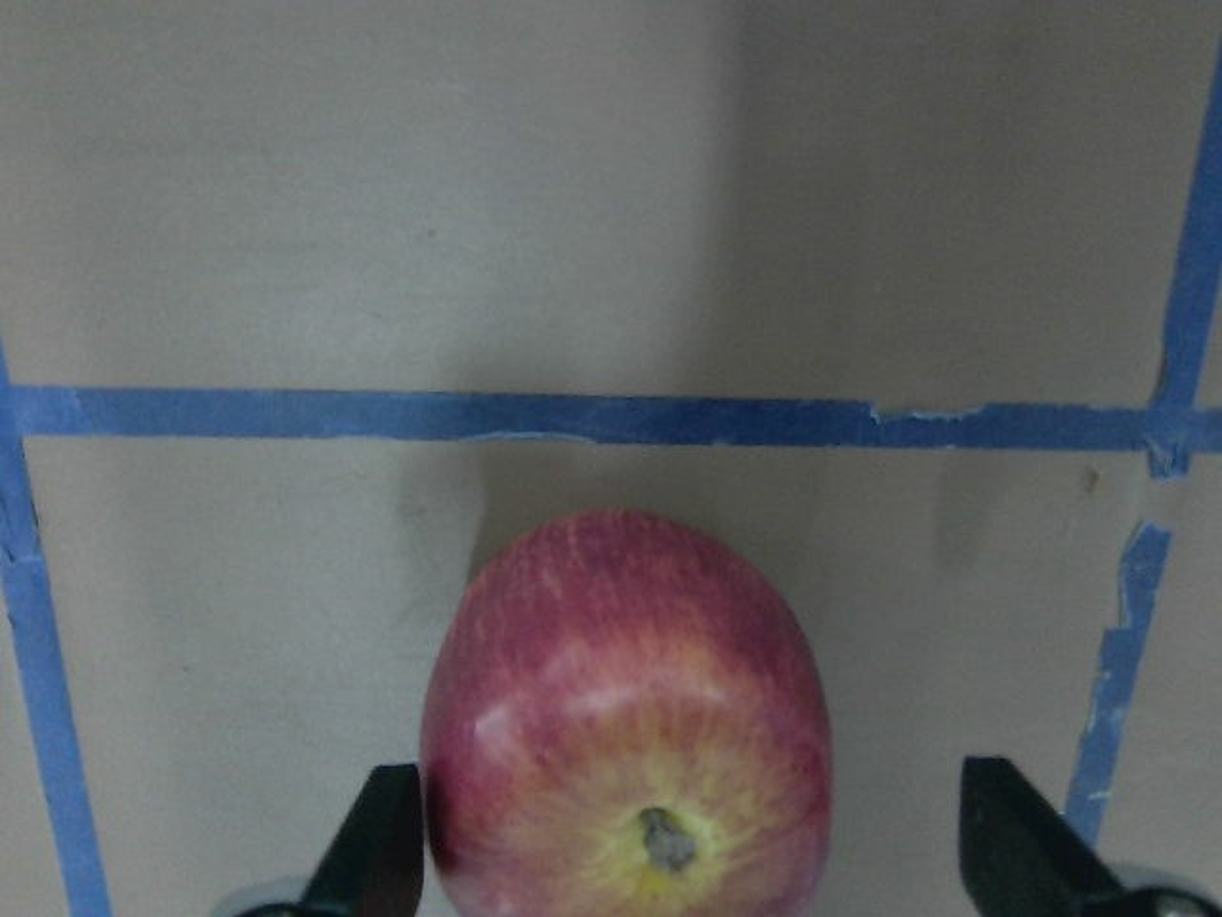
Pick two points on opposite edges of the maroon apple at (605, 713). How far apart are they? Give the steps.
Real size ≈ 6.7 cm
Edges: (424, 713), (825, 713)
Size in the image = 825 - 424 = 401 px
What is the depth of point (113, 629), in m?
0.189
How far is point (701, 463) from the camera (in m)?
0.181
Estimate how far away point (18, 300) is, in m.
0.166
